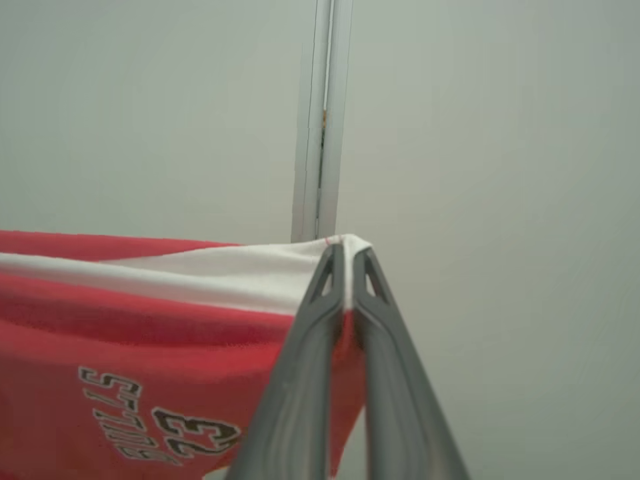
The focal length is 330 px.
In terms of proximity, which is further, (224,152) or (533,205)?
(224,152)

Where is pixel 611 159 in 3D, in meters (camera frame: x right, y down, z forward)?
(0.402, -0.112, 0.402)

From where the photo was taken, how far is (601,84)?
399 millimetres

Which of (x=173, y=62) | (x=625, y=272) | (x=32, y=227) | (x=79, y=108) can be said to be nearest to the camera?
(x=625, y=272)

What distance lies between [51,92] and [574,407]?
107.0 centimetres

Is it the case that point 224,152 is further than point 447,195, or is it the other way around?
point 224,152

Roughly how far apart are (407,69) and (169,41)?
41.0 cm

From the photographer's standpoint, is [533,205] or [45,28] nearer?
[533,205]

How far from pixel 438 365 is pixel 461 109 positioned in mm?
392

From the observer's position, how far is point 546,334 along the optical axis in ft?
1.448

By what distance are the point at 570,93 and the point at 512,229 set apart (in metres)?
0.205

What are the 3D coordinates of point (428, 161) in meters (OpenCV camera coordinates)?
(0.164, -0.119, 0.479)

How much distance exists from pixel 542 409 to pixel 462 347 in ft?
0.485

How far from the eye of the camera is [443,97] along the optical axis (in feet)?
1.527

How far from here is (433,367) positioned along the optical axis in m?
0.498

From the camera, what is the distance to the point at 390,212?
501 millimetres

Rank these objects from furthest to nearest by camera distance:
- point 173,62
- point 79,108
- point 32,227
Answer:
point 32,227, point 79,108, point 173,62

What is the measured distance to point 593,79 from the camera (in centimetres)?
40.2

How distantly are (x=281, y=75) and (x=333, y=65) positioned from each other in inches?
3.30

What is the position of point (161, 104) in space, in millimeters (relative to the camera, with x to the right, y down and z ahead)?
(-277, -238, 591)

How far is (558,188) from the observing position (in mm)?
426

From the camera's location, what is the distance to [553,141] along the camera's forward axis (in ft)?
1.390

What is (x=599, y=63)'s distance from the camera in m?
0.398
